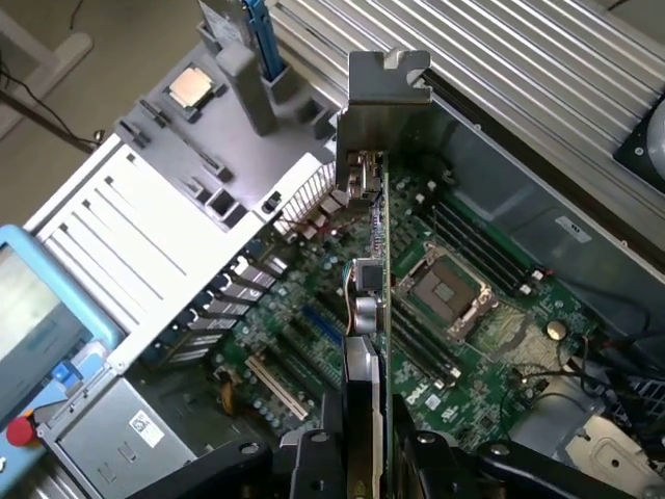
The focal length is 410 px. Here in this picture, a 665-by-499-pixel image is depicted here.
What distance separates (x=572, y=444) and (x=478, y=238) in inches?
8.43

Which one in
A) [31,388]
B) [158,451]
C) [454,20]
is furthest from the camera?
[454,20]

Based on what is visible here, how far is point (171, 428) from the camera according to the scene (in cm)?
30.0

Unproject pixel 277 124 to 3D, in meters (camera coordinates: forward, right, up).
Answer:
(0.507, -0.067, 0.162)

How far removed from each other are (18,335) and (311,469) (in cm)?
51.6

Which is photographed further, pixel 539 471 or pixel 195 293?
pixel 195 293

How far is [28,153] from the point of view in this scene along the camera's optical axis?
59.44 inches

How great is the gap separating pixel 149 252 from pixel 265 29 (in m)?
0.28

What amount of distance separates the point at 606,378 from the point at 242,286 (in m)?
0.39

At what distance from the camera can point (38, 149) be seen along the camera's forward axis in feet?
4.96

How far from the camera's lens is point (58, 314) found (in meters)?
0.46

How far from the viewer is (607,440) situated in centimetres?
33.8

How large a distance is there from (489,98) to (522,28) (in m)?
0.11

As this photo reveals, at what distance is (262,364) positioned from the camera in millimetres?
440

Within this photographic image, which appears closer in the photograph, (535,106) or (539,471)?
(539,471)

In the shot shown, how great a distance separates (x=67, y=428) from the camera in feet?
0.98

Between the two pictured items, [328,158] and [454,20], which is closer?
[328,158]

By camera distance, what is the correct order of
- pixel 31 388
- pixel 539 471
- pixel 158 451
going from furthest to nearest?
1. pixel 31 388
2. pixel 158 451
3. pixel 539 471

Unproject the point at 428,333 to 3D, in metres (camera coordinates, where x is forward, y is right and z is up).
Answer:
(0.439, 0.104, -0.085)

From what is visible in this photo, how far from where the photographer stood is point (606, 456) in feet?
1.10

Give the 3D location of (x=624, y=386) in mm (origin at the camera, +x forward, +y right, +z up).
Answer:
(407, 296, -133)

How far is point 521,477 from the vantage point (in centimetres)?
8.5

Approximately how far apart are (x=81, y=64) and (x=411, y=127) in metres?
1.68
